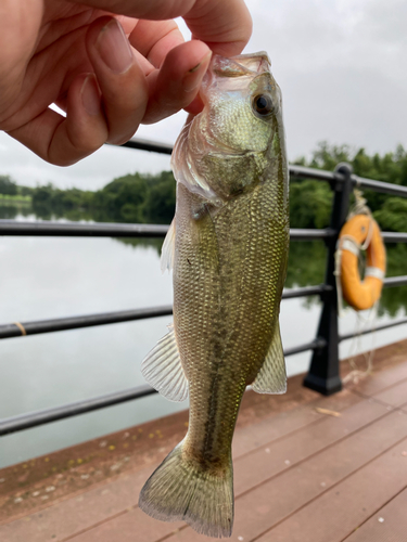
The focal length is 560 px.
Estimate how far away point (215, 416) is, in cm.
154.6
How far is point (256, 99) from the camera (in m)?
1.50
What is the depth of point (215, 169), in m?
1.48
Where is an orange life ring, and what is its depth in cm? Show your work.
Location: (351, 261)
Opposite edges: (360, 215), (363, 309)
Size in the image = √((363 - 360)² + (309 - 215)²) = 94 px
Physical size ≈ 53.0 cm
Distance = focal length × physical size / size in the image = 560 × 53.0 / 94 = 315.7 cm
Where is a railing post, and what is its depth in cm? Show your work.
Location: (328, 317)
Opposite edges: (321, 392), (343, 163)
Size in the image = √((343 - 321)² + (392 - 163)²) = 230 px
Physical size ≈ 126.9 cm
Distance = focal length × physical size / size in the image = 560 × 126.9 / 230 = 309.0 cm
